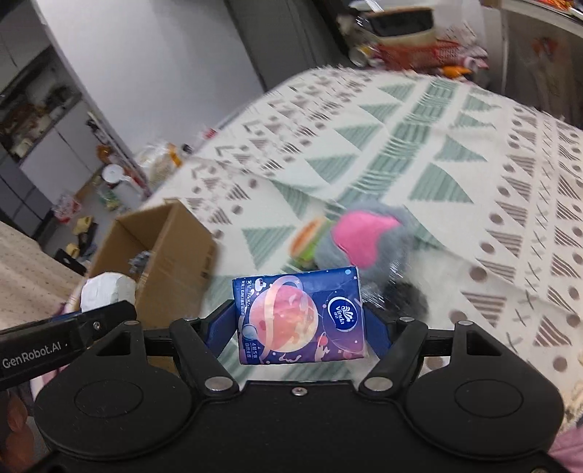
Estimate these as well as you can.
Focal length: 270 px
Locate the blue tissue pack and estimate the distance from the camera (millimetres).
(299, 317), 125mm

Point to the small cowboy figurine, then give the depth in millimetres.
No small cowboy figurine in view, so I can't say.

